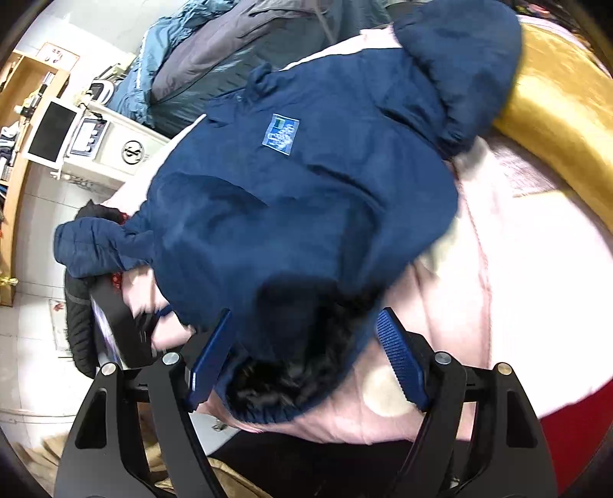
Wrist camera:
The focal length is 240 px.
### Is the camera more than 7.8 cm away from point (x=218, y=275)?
yes

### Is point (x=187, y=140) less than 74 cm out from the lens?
yes

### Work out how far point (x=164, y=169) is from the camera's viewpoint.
about 45.0 cm

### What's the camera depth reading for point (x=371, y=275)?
about 17.0 cm

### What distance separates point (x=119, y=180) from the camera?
about 94.5 cm

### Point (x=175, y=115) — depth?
about 120.4 cm

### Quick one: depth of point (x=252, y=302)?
about 15.9 cm

